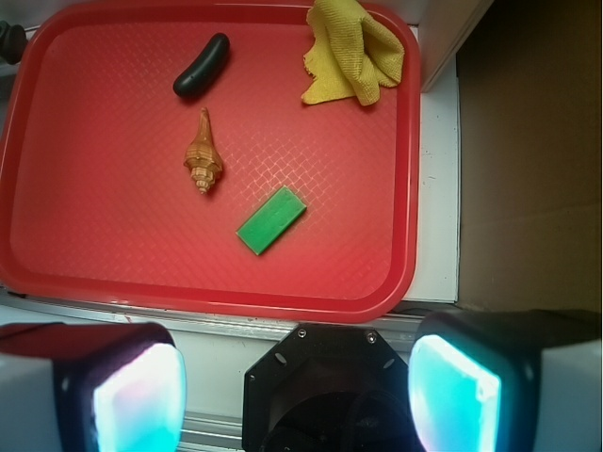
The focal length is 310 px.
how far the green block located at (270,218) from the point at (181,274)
The distance is about 98 mm.
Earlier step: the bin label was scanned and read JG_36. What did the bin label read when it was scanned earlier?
It read JG_36.
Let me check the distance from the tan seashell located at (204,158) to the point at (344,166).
Looks like 129 mm.
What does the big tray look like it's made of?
It seems to be made of plastic.
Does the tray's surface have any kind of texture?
Yes, it has a fine crisscross, diamond-like texture.
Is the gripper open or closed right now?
The gripper is open, with a wide gap between its two fingers.
